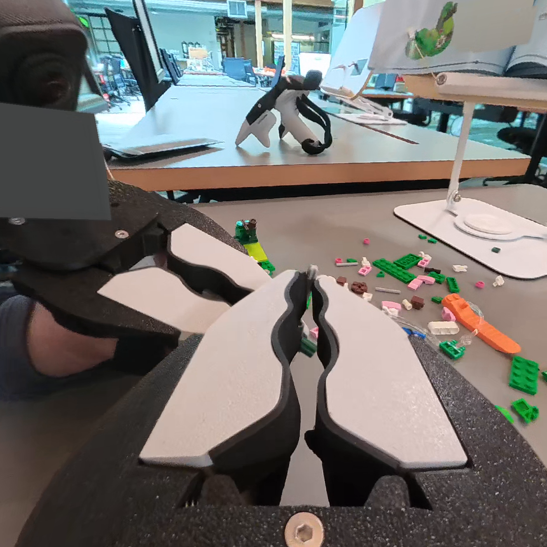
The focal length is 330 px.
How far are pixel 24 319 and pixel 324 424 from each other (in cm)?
18.6

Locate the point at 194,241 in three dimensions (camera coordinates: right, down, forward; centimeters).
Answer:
(-4.1, -1.6, 18.6)

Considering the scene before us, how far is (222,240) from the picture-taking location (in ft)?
0.627

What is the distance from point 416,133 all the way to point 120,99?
5376 millimetres

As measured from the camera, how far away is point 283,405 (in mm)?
71

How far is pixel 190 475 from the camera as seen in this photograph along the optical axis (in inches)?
2.33

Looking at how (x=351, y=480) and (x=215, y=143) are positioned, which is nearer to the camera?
(x=351, y=480)

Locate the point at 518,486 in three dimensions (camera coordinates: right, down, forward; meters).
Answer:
(0.044, 0.038, 0.051)

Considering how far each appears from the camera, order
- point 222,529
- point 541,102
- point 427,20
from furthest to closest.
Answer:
point 427,20
point 541,102
point 222,529

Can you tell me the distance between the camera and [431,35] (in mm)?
407

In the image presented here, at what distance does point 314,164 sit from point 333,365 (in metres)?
0.498

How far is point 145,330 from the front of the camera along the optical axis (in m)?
0.142

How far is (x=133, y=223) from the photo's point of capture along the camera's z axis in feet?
0.594

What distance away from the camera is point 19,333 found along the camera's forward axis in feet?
0.611

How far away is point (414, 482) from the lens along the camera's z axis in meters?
0.054

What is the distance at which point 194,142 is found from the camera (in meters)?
0.598

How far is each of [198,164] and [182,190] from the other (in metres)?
0.045

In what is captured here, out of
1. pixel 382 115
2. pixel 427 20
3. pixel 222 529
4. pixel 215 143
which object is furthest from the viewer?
pixel 382 115

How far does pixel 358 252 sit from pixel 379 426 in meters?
0.330

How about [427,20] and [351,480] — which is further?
[427,20]

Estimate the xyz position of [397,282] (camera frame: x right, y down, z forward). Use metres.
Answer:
(0.126, 0.010, 0.322)

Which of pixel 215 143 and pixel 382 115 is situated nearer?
pixel 215 143

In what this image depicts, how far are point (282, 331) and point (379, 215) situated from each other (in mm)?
423
